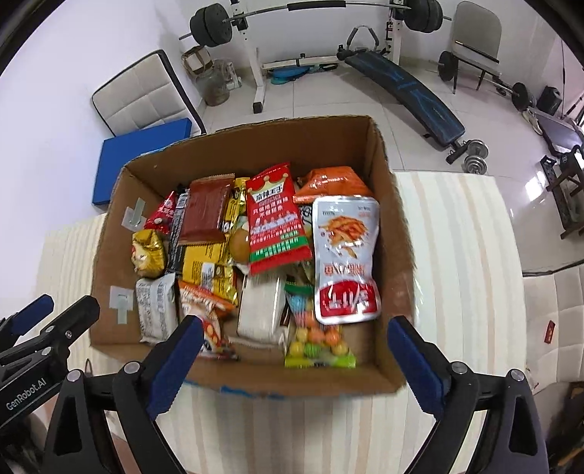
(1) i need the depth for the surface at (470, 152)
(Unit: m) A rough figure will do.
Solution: 1.00m
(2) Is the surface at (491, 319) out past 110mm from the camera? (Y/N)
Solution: Y
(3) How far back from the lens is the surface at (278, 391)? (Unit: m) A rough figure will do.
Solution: 0.13m
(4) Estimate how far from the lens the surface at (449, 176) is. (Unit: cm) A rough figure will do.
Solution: 29cm
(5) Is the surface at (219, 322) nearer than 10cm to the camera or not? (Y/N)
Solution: N
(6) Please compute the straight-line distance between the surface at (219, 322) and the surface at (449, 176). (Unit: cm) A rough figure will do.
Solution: 36cm
